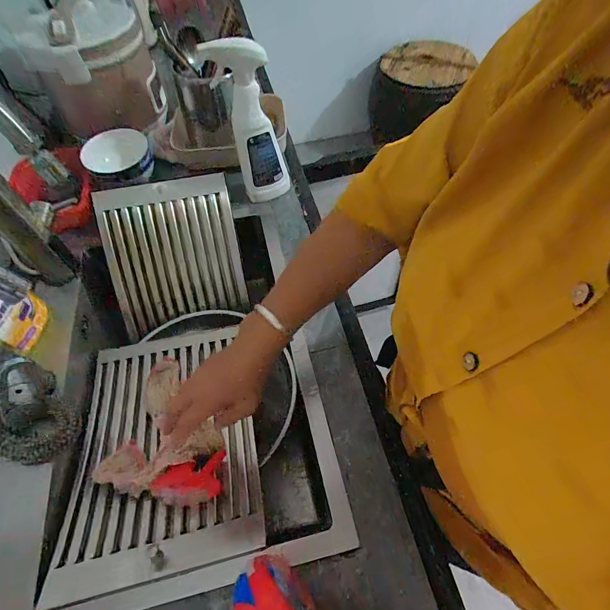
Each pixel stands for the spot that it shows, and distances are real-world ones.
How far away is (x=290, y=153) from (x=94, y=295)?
46.4cm

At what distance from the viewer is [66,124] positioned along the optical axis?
31.08 inches

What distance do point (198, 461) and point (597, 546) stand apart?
405 millimetres

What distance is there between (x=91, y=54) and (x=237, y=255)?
42.2 centimetres

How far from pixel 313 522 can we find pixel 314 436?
0.149 m

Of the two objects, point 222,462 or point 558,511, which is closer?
point 558,511

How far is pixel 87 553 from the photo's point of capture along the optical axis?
411 millimetres

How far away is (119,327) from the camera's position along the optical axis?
0.634 meters

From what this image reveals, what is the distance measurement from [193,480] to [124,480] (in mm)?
92

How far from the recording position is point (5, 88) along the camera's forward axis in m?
0.680

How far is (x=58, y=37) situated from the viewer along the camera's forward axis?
591 mm

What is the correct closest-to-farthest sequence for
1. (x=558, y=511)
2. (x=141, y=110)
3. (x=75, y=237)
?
(x=558, y=511)
(x=75, y=237)
(x=141, y=110)

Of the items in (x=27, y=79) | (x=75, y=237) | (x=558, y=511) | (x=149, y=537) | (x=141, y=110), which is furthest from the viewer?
(x=141, y=110)

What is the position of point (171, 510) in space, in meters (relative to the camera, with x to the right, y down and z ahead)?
(-0.161, 0.248, 0.435)

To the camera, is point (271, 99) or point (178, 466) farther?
point (271, 99)

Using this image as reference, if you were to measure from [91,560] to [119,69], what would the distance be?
0.770m

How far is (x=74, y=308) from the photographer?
2.012 feet

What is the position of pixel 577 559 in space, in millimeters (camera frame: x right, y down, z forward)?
(144, 134, 190)

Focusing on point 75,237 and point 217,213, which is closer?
point 75,237

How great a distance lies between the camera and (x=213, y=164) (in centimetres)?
76.1

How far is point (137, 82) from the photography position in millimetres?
703

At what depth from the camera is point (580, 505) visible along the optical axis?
0.631 feet

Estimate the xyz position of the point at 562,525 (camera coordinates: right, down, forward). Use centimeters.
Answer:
(14.2, 12.2, 19.9)
